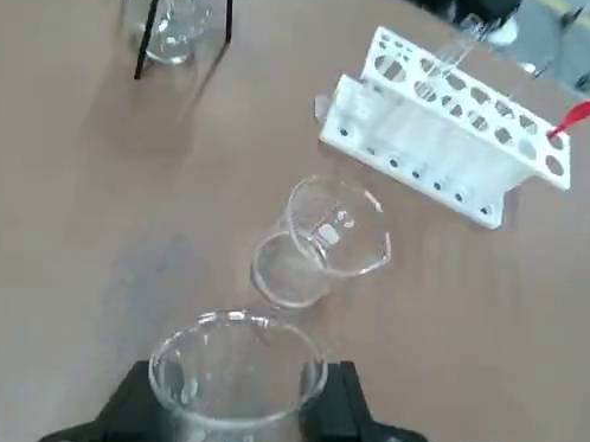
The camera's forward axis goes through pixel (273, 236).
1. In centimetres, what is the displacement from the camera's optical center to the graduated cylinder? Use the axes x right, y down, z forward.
(4.4, 0.9, 41.5)
